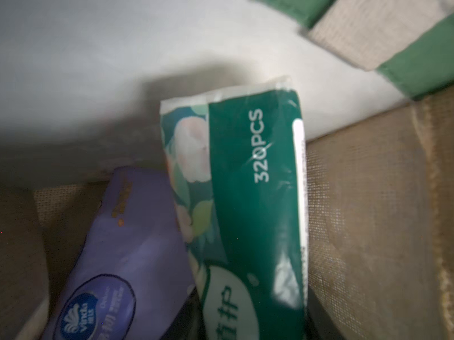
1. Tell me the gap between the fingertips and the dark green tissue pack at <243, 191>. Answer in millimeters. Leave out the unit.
57
